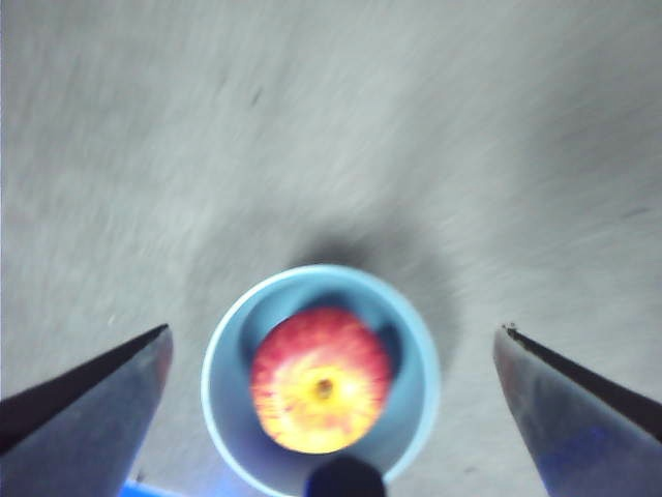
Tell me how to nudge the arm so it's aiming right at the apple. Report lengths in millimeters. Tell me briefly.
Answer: 9 mm left and 70 mm down, then it's aligned.
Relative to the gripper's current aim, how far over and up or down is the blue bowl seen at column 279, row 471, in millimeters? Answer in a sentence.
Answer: Shift it 31 mm left and 127 mm down.
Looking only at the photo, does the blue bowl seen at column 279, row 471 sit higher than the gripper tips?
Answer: No.
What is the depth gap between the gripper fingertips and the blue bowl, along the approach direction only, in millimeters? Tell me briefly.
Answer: About 72 mm, forward only.
